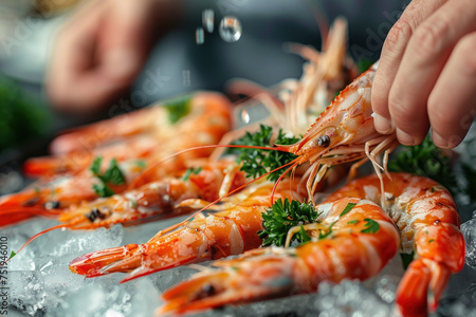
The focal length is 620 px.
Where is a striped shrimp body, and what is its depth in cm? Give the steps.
Pixel: (298, 263)
Endpoints: (159, 310), (396, 227)
Size in the image = sqrt((396 - 159)^2 + (310 - 227)^2) = 251 px
Actual size: about 8.7 cm
Distance from the camera = focal length * actual size / size in the image = 620 * 8.7 / 251 = 21.5 cm
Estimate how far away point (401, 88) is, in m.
0.224
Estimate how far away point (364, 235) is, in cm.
22.2
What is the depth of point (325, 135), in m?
0.270
